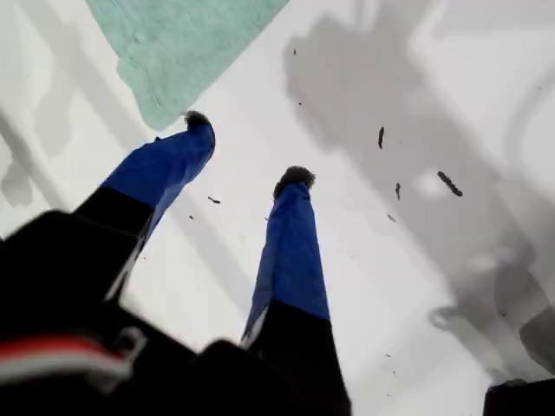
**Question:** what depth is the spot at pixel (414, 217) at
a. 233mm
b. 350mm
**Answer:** a

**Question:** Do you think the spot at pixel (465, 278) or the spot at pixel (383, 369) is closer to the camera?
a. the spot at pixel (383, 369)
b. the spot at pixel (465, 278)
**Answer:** b

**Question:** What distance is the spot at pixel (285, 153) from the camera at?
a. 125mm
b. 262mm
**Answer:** b

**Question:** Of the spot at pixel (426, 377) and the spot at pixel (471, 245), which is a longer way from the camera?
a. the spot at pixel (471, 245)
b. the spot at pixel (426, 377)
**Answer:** b

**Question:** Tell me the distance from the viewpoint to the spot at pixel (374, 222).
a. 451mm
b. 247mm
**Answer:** b

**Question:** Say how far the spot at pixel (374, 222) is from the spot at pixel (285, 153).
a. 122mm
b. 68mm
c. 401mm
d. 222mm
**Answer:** b

